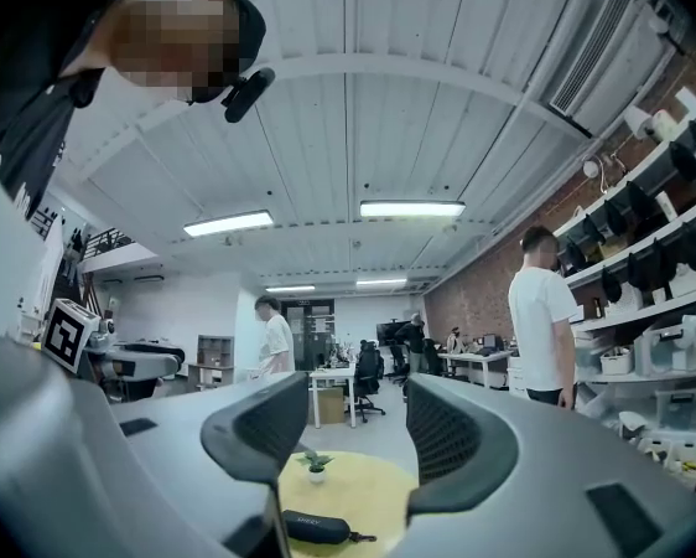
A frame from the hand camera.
Relative to the camera, pixel [245, 376] sits at a depth of 3.57 m.
The image puts pixel [450, 231] at a depth of 2.27 m.
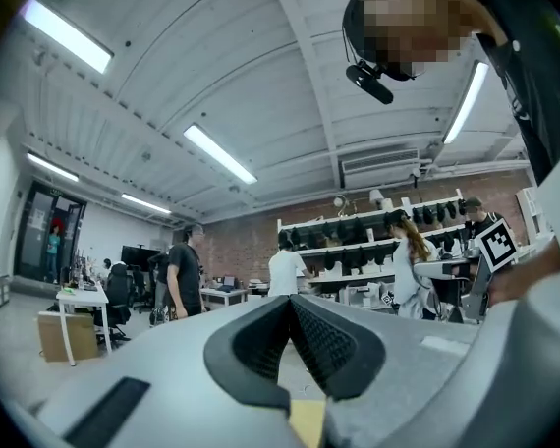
Relative to the camera, pixel [249, 293] sits at a depth of 2.85 m.
The image puts pixel [224, 218] at a depth of 3.85 m.
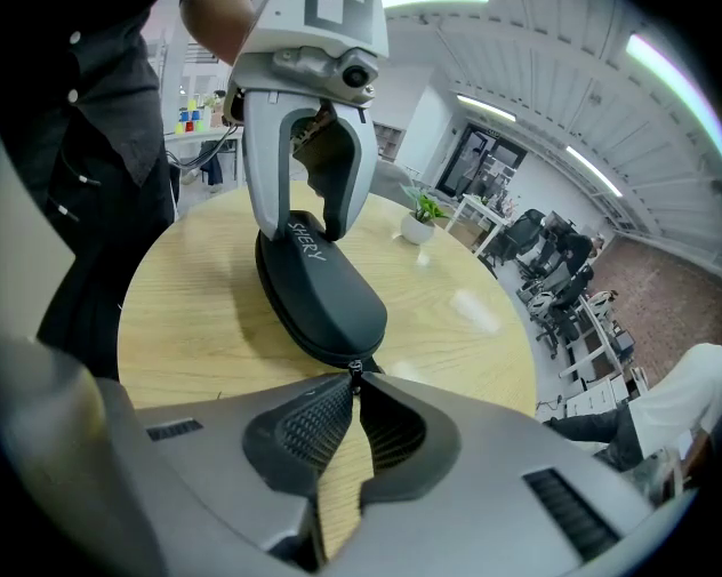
Relative to the camera, pixel [386, 262] sits at a depth of 0.23 m.
The image puts pixel [214, 322] at a depth of 0.11 m.
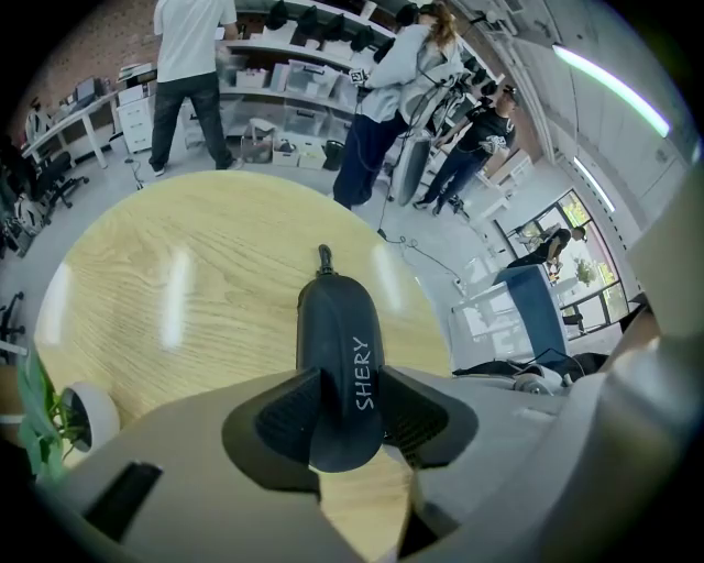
Relative to the camera, pixel [317, 344] sits at a depth of 0.10 m.
The image puts pixel [282, 175] at a depth of 1.26 m.
